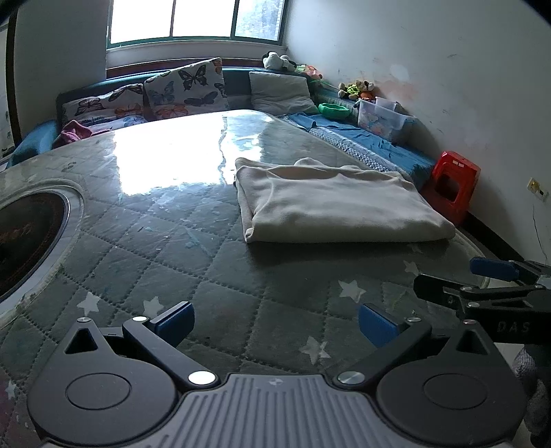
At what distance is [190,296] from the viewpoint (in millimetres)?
194

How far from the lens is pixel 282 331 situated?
0.602 feet

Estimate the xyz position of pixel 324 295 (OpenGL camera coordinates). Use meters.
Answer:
(0.039, -0.045, -0.214)

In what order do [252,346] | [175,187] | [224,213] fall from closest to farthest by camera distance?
[252,346], [224,213], [175,187]

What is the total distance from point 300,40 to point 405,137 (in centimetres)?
174.9

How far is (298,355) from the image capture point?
170mm

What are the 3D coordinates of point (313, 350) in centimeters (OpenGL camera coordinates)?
(2.6, -7.8, -17.4)

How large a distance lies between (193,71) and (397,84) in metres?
1.655

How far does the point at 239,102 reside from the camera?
6.221 feet

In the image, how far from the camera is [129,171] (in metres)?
0.332

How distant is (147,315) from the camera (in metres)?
0.173

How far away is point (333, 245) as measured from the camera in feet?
0.868

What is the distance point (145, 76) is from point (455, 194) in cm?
237.3

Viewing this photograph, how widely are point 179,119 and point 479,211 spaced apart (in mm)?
2051

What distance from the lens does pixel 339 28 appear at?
1.850 meters

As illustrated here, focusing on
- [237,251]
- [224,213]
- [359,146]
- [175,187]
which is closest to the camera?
[237,251]

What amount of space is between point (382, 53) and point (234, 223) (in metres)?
2.371

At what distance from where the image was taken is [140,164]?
35.1cm

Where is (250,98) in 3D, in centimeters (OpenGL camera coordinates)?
(-23.2, 122.3, -193.2)

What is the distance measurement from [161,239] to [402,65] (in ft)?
7.609

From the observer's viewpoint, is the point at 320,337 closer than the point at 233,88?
Yes

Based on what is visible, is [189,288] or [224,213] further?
[224,213]

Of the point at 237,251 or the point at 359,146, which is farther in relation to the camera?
the point at 359,146
